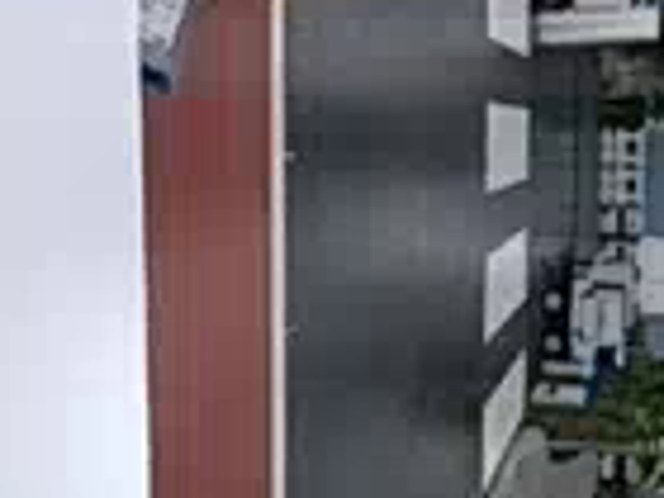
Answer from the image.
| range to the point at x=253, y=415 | 2.97 meters |
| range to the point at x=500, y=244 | 7.05 meters |
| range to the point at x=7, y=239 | 0.32 meters |
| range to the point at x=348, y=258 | 3.81 meters |
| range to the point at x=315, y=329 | 3.48 meters |
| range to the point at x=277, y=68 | 3.02 meters |
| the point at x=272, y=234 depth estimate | 3.04 meters |
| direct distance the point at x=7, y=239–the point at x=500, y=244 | 6.83 meters |
